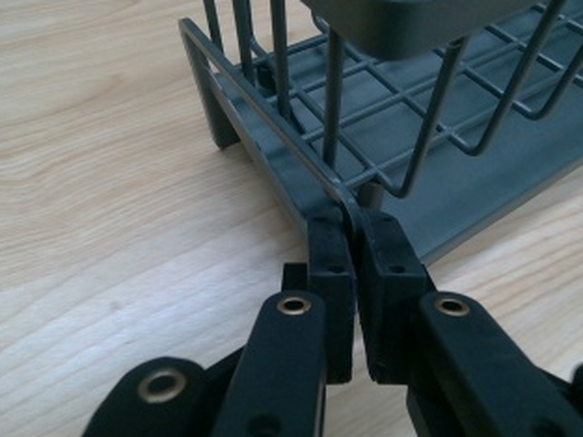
- So how far away from us is point (x=95, y=41) in this picture?
- 21.1 cm
- Is point (x=470, y=101) less than 30 cm away from where the picture was taken?
- Yes
- i need the depth for point (x=34, y=106)
- 18.7 cm
- camera to point (x=557, y=311) distance pls
- 13.9 cm
